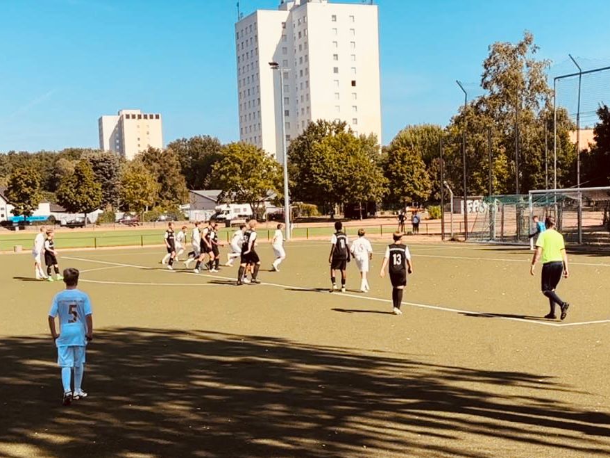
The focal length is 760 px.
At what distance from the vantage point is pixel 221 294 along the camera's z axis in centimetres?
1958

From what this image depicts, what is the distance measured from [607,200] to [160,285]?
23.3m

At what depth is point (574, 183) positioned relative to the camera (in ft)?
175

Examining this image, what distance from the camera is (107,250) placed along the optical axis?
44.8 m

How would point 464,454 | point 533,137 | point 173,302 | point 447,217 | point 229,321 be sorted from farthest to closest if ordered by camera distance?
point 447,217
point 533,137
point 173,302
point 229,321
point 464,454

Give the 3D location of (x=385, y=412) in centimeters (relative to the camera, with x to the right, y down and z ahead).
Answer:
(82, 187, 777)

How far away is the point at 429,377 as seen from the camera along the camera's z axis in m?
9.38

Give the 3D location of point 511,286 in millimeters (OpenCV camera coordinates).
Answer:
(5308, 1484, 19591)

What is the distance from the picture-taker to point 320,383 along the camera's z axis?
30.0 ft

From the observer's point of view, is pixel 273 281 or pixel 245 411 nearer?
pixel 245 411

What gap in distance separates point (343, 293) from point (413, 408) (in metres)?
11.0

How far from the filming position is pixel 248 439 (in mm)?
6887

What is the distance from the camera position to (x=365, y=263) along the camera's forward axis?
62.6 feet

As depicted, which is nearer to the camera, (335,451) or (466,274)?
(335,451)

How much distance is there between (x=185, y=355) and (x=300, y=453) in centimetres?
512

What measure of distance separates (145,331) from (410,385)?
6244 mm

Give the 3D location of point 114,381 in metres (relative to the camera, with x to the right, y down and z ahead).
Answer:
(-2.41, 1.93, 9.61)

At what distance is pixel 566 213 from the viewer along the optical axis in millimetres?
39207

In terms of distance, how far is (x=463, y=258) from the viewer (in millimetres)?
30585

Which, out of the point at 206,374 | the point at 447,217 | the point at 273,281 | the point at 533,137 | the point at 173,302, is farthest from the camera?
the point at 447,217

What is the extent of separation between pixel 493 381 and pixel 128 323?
319 inches

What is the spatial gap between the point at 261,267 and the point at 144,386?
1895cm

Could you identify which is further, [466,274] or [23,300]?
[466,274]
